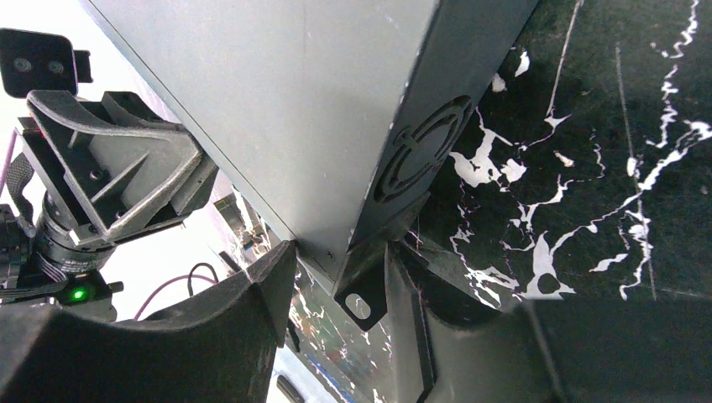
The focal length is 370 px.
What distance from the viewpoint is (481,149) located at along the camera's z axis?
0.368 ft

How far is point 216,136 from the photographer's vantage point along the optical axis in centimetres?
15.7

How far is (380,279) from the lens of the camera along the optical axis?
0.515 ft

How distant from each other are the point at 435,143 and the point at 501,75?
0.080ft

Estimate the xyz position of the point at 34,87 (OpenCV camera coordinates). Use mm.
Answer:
(-215, -78, 240)

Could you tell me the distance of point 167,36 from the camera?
14.2cm

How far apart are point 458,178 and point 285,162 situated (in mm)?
59

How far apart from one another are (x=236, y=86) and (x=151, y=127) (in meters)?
0.127

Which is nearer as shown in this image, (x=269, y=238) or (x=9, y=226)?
(x=9, y=226)

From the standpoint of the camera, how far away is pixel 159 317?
0.228 ft

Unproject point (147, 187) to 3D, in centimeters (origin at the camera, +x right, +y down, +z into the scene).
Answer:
(-11.9, -1.0, 20.6)

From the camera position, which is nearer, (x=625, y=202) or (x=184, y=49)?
(x=625, y=202)

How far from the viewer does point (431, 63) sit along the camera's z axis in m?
0.070

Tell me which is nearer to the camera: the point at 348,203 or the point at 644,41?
the point at 644,41

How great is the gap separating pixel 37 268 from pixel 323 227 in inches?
11.02

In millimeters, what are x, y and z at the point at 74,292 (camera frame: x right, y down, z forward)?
(-224, 69, 285)

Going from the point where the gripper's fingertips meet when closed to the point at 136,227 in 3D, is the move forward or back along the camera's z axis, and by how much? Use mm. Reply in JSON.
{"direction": "forward", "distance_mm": 65}

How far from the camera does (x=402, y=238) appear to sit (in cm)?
16.8

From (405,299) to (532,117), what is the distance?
0.058 m

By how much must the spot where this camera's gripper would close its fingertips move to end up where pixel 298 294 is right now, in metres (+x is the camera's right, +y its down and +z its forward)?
(-0.050, 0.070, 0.209)

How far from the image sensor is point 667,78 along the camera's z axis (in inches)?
2.80

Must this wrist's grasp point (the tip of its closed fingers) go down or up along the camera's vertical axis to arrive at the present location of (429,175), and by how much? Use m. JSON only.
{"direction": "up", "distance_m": 0.028}

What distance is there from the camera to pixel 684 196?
0.259ft

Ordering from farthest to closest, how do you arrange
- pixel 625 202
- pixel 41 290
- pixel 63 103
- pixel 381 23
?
pixel 41 290
pixel 63 103
pixel 625 202
pixel 381 23

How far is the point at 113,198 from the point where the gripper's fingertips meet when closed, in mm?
152

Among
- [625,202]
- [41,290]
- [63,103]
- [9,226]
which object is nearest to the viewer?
[625,202]

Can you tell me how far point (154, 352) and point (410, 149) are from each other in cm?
7.0
